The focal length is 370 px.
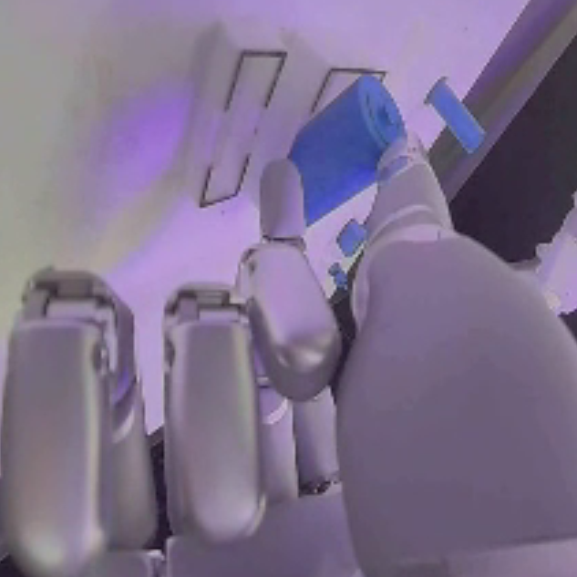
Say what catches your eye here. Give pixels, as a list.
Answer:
- block (348, 140)

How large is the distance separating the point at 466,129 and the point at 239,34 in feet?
0.52

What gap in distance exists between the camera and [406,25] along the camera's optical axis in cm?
15.2

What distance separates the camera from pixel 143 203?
0.427 feet

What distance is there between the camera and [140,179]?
121 mm

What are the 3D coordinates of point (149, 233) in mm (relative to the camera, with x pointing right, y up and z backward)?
(-56, 17, -144)

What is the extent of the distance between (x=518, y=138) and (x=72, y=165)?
0.71 m

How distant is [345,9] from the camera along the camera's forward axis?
0.12 metres

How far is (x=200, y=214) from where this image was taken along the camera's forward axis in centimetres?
15.8

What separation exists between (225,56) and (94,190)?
0.174 ft

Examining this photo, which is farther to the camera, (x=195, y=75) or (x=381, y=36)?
(x=381, y=36)

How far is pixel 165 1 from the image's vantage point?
0.08m

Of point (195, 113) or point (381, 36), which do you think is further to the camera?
point (381, 36)

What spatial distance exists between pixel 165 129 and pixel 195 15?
0.03m

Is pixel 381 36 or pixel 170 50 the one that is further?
pixel 381 36

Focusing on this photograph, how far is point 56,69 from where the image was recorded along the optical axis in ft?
0.25

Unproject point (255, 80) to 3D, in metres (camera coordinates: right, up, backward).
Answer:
(-0.012, 0.052, -0.111)

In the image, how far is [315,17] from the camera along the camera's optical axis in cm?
11.7
